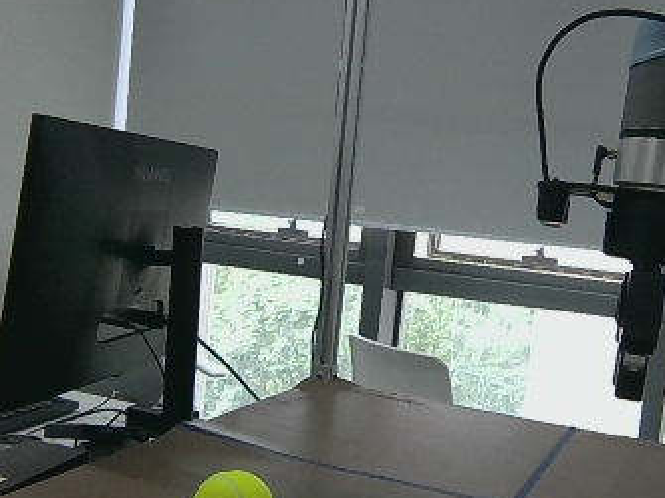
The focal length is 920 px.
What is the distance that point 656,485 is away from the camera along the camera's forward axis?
1.05 m

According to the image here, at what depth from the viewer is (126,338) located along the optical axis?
122.8cm

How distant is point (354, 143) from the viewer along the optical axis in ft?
4.67

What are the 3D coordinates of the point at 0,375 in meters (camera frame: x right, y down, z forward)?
(-0.347, 0.133, 0.979)

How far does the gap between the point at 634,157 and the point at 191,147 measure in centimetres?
76.1

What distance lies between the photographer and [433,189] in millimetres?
2630

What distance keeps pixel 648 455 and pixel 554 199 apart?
56.0cm

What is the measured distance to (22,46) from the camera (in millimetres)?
2525

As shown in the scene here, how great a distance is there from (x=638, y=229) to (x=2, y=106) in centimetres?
210.2

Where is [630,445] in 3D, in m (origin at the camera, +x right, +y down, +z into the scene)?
(0.399, 0.263, 1.221)

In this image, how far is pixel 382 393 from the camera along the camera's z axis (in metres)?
1.36

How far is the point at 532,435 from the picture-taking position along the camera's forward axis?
121.6cm

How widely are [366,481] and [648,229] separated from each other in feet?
1.35

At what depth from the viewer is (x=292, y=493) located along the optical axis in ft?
2.99

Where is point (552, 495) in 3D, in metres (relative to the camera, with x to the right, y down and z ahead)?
(0.236, 0.264, 0.979)

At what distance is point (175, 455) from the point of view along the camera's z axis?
0.99 m
